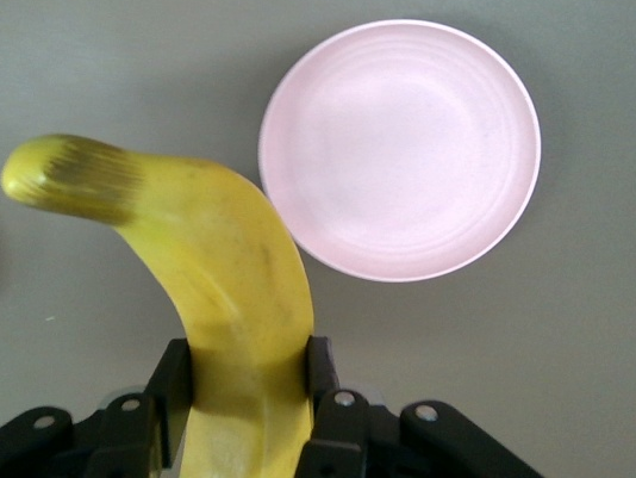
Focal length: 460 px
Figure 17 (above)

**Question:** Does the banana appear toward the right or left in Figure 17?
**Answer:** left

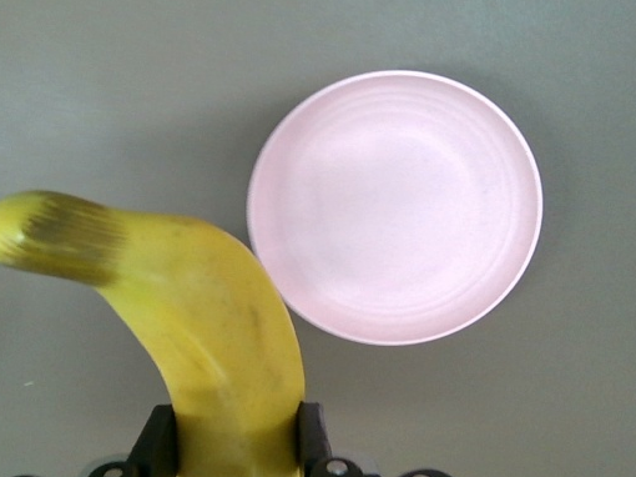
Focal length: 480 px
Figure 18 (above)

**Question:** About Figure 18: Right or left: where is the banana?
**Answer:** left

